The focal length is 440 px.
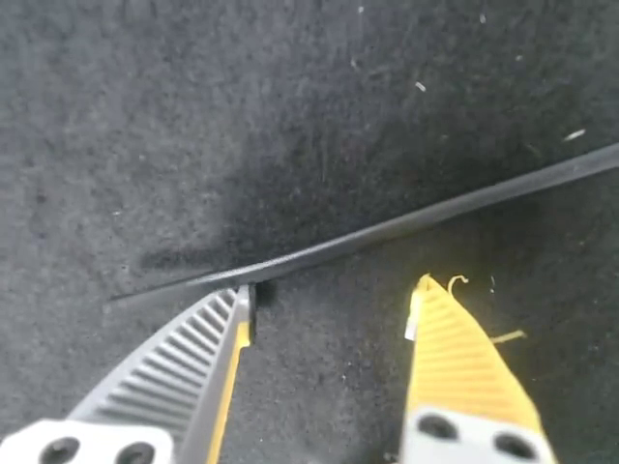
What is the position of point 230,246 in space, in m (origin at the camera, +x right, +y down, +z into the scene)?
(-0.021, 0.007, 0.137)

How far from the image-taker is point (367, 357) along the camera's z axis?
13.9 cm

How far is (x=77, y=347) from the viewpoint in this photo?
0.504ft

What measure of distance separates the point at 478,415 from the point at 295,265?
0.066m

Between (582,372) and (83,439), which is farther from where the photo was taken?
(582,372)

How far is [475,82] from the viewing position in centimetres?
11.1

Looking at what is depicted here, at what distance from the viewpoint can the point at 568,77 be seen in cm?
10.8

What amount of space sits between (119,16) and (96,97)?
0.074 feet

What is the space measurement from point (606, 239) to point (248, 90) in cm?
10.4

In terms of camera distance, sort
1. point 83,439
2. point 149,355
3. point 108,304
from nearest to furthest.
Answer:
point 83,439 < point 149,355 < point 108,304

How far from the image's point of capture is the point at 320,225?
128 millimetres

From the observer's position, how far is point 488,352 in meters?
0.092

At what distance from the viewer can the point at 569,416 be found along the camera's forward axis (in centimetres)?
13.7

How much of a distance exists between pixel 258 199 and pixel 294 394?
6.8cm

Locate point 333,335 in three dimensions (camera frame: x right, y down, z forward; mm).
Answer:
(11, 35, 138)

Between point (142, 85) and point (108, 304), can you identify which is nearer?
point (142, 85)

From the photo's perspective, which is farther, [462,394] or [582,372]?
[582,372]

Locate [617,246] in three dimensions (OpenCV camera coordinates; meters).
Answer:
(0.085, 0.006, 0.117)

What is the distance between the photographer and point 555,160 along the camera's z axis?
0.367 feet

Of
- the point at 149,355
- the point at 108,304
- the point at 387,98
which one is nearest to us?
the point at 149,355

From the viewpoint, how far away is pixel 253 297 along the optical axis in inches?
4.83

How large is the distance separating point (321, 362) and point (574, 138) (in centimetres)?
9.6

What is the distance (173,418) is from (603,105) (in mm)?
121
